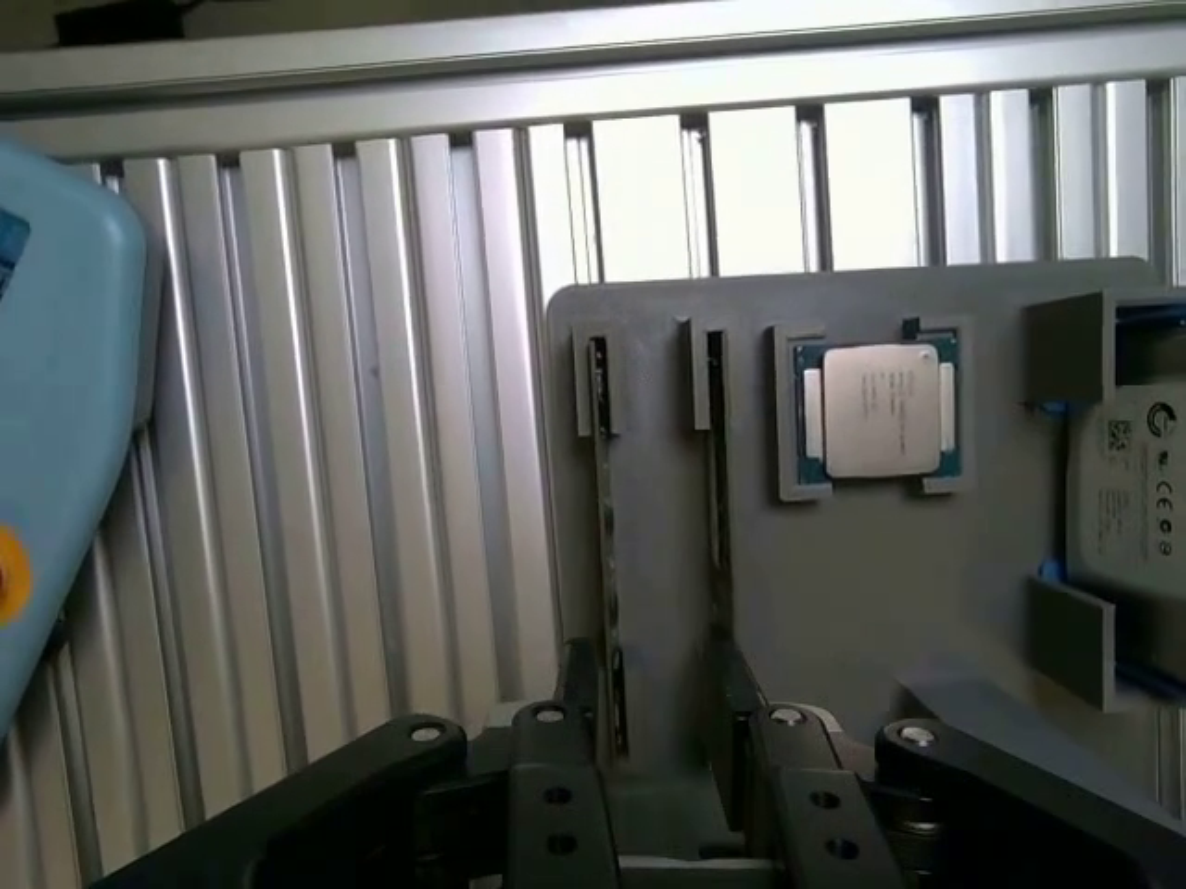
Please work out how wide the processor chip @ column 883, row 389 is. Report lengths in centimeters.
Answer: About 3.8 centimeters
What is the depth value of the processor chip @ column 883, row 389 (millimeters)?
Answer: About 233 millimeters
